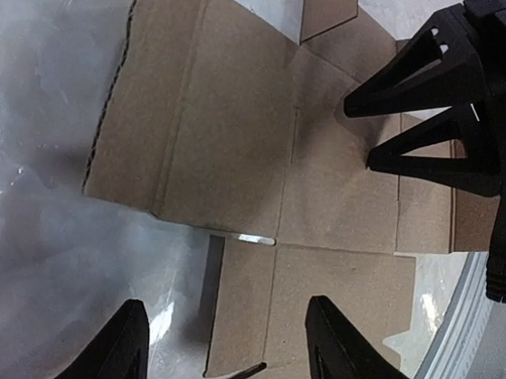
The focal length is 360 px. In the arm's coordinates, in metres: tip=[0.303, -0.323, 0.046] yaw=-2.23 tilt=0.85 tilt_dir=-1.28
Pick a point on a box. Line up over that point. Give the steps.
Box: pixel (226, 136)
Where the gripper would land: (170, 290)
Offset right in the picture ≈ 0.024 m
Offset up in the picture ≈ 0.060 m
Picture right, in the arm's axes = (cos(yaw), sin(yaw)) = (cos(-2.23), sin(-2.23)) = (-0.612, -0.790)
Picture up, in the arm's axes = (-sin(yaw), cos(yaw)) = (0.790, -0.612)
Move = offset right × picture right + offset up × picture up = 0.024 × (-0.612, -0.790) + 0.060 × (0.790, -0.612) = (0.033, -0.056) m
Target = tip + move = (0.303, -0.323) + (0.033, -0.056) = (0.336, -0.379) m
Length of the move = √(0.033² + (-0.056)²) = 0.065 m
Lined up before the move (within 0.02 m)? 0.065 ≥ 0.02, so no
